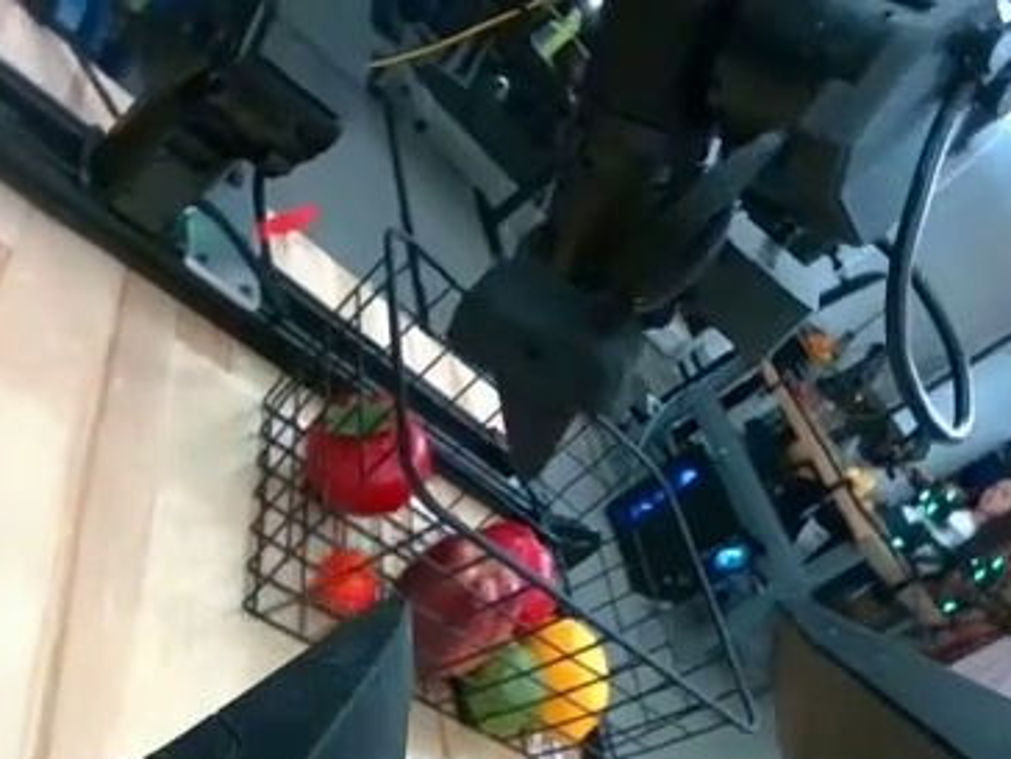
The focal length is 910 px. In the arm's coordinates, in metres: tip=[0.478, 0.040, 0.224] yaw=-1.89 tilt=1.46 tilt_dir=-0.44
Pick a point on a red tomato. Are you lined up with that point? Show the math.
Red tomato: pixel (348, 585)
Going straight down, the gripper lands: below the image
Offset right in the image ≈ 0.090 m
Offset up in the image ≈ 0.304 m
Image right, in the arm's axes = (cos(yaw), sin(yaw)) = (cos(-1.89), sin(-1.89)) = (-0.314, -0.949)
Image up, in the arm's axes = (-sin(yaw), cos(yaw)) = (0.949, -0.314)
Move = offset right * image right + offset up * image up = 0.090 * (-0.314, -0.949) + 0.304 * (0.949, -0.314) = (0.260, -0.181) m
Goal = tip + move = (0.478, 0.040) + (0.260, -0.181) = (0.738, -0.141) m
Length of the move = sqrt(0.260^2 + (-0.181)^2) = 0.317 m
Lined up (within 0.02 m)? 0.317 >= 0.02, so no
